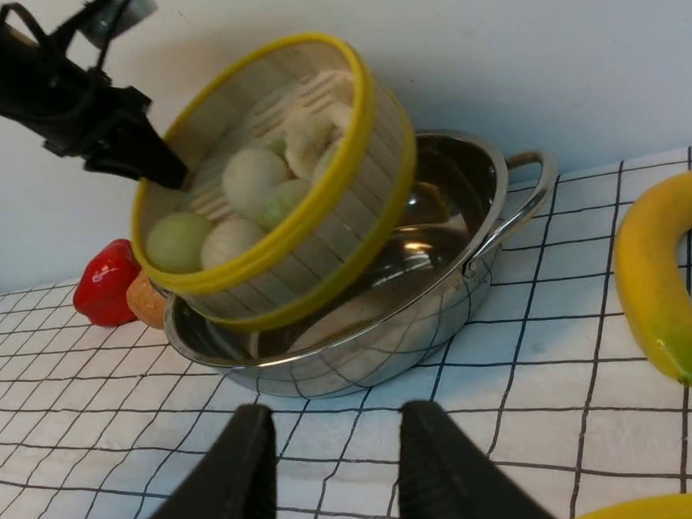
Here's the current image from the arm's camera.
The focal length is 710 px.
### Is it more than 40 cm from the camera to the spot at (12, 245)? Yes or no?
yes

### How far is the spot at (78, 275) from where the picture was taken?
86.8 cm

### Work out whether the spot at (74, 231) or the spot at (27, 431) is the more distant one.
the spot at (74, 231)

